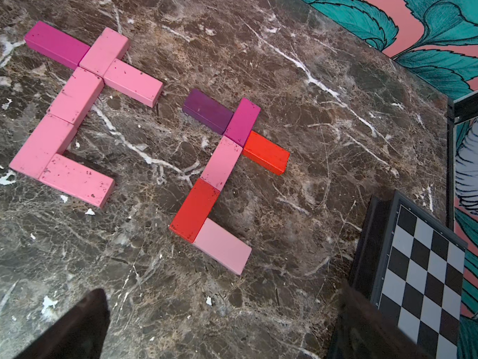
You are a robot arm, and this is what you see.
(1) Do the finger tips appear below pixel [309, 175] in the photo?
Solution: Yes.
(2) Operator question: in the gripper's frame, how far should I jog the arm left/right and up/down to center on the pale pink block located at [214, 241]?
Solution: In the tool frame, pointing the fingers straight at the pale pink block located at [214, 241] calls for a shift of 0.010 m to the left and 0.096 m down.
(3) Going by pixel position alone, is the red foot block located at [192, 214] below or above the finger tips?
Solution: In the image, the red foot block located at [192, 214] is above the finger tips.
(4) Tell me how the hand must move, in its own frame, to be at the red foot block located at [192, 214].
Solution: The hand-frame displacement from the fingertips to the red foot block located at [192, 214] is 0.033 m to the left, 0.074 m down and 0.146 m forward.
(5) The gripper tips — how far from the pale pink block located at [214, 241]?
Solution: I'd put it at 0.164 m.
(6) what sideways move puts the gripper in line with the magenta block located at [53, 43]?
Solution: I'd say 0.192 m to the left.
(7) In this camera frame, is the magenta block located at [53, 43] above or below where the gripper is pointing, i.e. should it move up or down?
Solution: Shift up.
